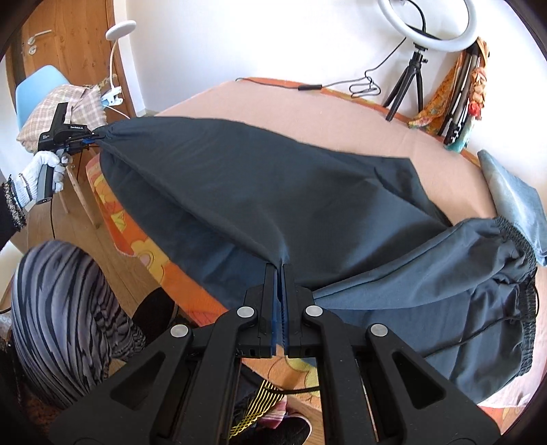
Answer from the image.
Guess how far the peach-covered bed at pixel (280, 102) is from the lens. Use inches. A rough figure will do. 18 in
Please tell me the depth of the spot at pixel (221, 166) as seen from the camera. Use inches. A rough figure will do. 11 in
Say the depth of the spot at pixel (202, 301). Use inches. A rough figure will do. 7 in
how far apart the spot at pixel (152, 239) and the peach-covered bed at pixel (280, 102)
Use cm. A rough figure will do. 42 cm
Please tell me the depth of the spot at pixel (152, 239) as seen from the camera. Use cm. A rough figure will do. 21 cm
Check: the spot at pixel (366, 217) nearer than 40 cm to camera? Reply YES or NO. YES
